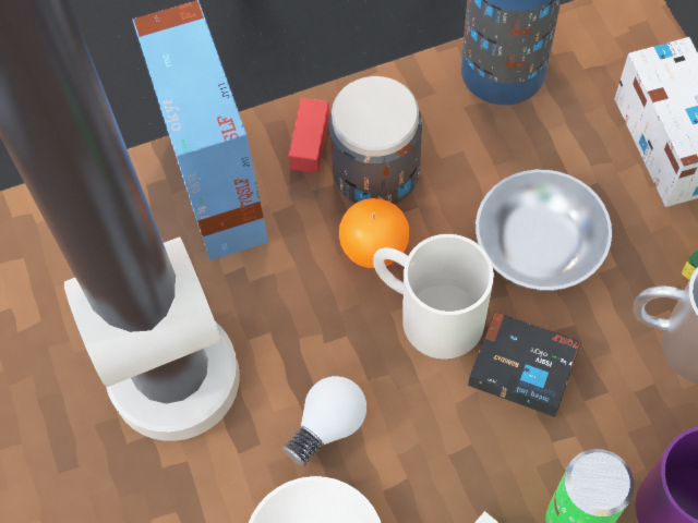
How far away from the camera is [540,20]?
1.098 metres

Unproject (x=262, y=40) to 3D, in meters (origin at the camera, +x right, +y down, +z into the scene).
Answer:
(-0.154, -0.391, 2.109)

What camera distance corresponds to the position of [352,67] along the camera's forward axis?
2079 mm

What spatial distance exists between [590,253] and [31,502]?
0.561 m

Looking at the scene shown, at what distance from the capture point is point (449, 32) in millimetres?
2105

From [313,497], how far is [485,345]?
0.676 ft

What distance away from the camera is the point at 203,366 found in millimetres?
1044

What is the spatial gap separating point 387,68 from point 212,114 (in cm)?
30.9

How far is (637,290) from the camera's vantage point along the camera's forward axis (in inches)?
44.29

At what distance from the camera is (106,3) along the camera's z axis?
2.155 m

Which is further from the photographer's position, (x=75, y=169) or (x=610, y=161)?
(x=610, y=161)

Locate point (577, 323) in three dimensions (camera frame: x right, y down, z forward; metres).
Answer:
(0.214, 0.058, 1.112)

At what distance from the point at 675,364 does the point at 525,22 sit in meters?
0.341

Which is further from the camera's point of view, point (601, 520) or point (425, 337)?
point (425, 337)

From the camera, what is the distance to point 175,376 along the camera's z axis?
100.3 cm

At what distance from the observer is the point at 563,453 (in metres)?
1.059

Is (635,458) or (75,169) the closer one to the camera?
(75,169)
